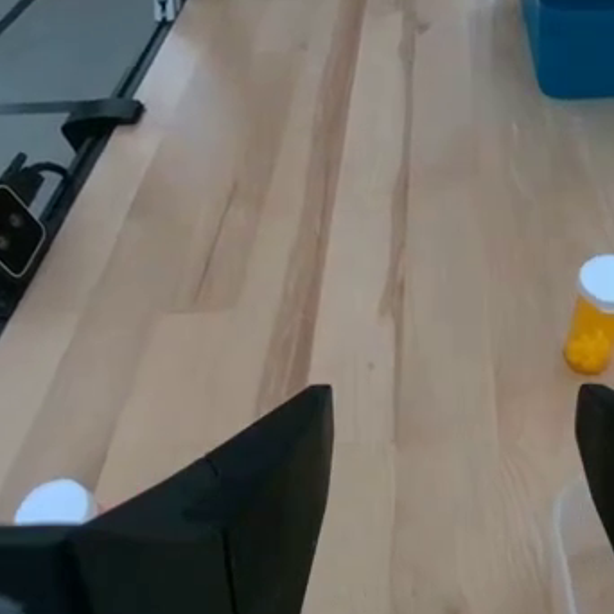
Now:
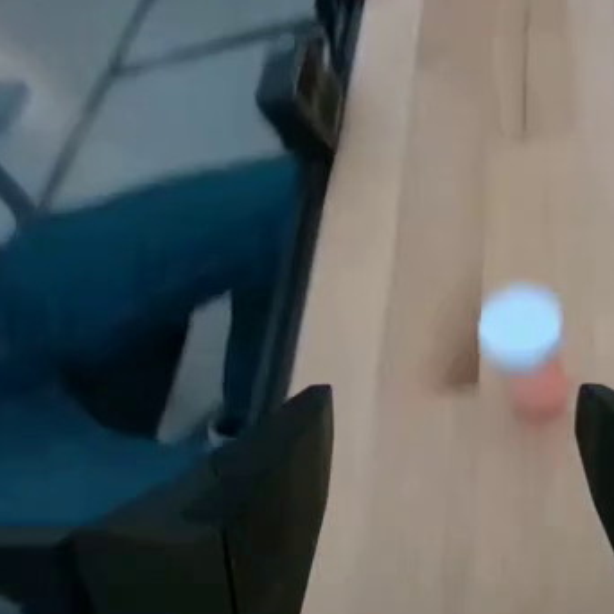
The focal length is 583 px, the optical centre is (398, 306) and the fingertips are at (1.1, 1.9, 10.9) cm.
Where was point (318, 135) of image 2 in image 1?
[2, 272]
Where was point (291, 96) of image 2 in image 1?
out of view
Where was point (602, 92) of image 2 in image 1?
[267, 277]
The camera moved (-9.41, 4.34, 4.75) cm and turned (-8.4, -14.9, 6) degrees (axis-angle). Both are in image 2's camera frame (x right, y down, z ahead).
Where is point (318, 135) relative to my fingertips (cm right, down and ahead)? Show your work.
Same point in image 1: (2, 272)
Lens distortion: small
Corrected for the turn = (2, 272) rotated by (8.4, 14.9, -6) degrees = (185, 224)
Parallax in x = 185 - 318 = -133 px
Pixels from centre = 185 - 398 = -213 px
Depth = (focal length × move right - pixels from centre × move ahead) / parallax = (583 × (-9.41) - (-213) × 4.75) / (-133) = (-5486.03 - (-1011.75)) / (-133) = -4474.28 / (-133) = 33.6 cm
Right of the camera = (x - centre x) × depth / focal length = (318 - 398) × 33.6 / 583 = -4.6 cm
Down from the camera = (y - centre y) × depth / focal length = (135 - 306) × 33.6 / 583 = -9.9 cm
From the fingertips = (right, down, depth) - fingertips = (-4.6, -9.9, 33.6) - (1.1, 1.9, 10.9) = (-5.7, -11.8, 22.7) cm
Between the fingers? no
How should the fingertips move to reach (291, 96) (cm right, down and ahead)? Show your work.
Same point in image 1: out of view, so can't triangulate
Depth ≈ 30.5 cm
Right of the camera = (x - centre x) × depth / focal length = (291 - 398) × 30.5 / 583 = -5.6 cm
Down from the camera = (y - centre y) × depth / focal length = (96 - 306) × 30.5 / 583 = -11.0 cm
From the fingertips = (right, down, depth) - fingertips = (-5.6, -11.0, 30.5) - (1.1, 1.9, 10.9) = (-6.7, -12.9, 19.6) cm
Between the fingers? no
